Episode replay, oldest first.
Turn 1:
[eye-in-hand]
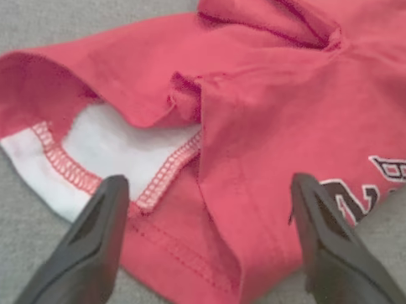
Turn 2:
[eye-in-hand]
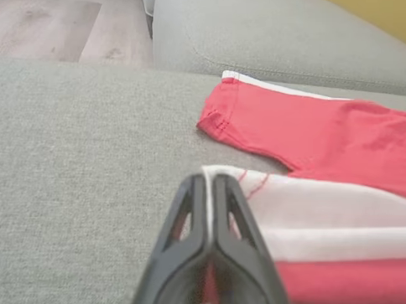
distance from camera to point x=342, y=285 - 10.6 centimeters
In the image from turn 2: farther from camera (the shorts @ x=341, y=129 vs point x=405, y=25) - point x=405, y=25
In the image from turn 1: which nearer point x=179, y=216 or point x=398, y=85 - point x=179, y=216
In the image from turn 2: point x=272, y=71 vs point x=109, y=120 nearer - point x=109, y=120
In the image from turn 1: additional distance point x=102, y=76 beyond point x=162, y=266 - 2.8 centimeters
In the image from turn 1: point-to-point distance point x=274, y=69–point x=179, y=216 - 8.2 centimeters
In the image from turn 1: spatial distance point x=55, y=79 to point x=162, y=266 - 8.0 centimeters
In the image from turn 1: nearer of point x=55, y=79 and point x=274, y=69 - point x=55, y=79
